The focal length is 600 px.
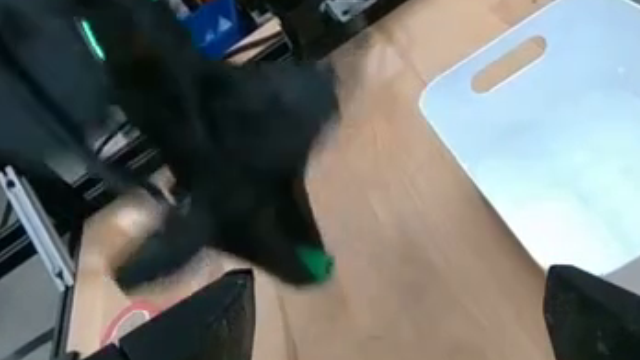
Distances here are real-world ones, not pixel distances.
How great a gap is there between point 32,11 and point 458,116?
27.3cm

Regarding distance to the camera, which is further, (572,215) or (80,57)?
(572,215)

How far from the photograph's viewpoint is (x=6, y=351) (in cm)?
236.7

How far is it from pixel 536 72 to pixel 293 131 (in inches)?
7.56

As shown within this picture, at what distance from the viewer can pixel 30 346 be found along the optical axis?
2305 millimetres

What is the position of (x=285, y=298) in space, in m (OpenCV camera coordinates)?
(-0.026, 0.091, 0.457)

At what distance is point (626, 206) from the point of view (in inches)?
13.71

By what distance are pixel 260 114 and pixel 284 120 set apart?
0.013 m

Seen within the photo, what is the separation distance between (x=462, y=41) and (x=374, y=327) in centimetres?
30.1

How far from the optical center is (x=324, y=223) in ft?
1.618

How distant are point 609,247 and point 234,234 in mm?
213

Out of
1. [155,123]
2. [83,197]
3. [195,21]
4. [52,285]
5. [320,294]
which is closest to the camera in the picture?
[155,123]

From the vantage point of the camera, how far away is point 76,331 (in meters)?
0.582

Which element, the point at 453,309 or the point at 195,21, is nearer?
the point at 453,309

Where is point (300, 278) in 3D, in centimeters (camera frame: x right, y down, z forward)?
(-1.2, 6.0, 36.5)

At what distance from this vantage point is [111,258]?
0.642m

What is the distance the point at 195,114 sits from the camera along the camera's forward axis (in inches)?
11.88

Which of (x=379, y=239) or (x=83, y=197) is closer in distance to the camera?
(x=379, y=239)

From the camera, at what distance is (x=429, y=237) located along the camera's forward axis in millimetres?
421

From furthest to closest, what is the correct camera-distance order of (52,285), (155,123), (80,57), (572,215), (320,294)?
1. (52,285)
2. (320,294)
3. (572,215)
4. (155,123)
5. (80,57)

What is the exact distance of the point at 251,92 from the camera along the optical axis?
1.031 feet

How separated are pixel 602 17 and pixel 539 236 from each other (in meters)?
0.146

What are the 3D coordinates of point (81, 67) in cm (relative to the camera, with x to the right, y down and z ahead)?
(-9.2, -4.4, 23.3)
